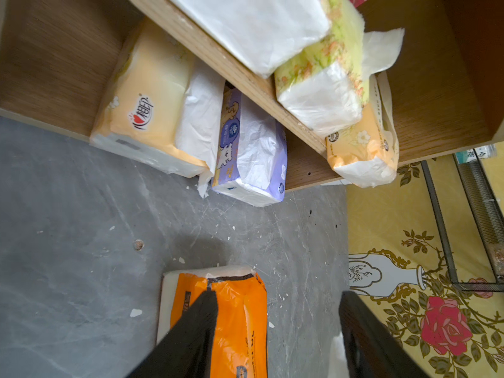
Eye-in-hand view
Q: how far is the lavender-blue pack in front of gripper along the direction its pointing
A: 0.154 meters
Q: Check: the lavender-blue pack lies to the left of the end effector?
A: yes
